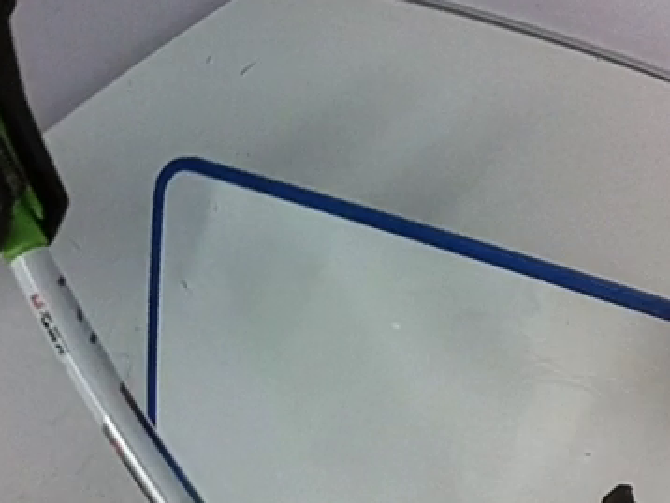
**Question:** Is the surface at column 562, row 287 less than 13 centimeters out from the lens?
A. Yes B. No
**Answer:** B. No

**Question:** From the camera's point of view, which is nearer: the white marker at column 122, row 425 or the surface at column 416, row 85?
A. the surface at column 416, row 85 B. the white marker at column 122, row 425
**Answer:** B. the white marker at column 122, row 425

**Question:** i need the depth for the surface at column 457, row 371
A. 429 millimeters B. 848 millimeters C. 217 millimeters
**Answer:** C. 217 millimeters

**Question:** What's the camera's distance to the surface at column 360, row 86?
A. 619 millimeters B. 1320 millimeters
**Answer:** A. 619 millimeters

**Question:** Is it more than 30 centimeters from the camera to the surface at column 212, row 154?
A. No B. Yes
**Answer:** B. Yes

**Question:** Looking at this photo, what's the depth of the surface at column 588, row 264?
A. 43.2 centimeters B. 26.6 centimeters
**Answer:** A. 43.2 centimeters

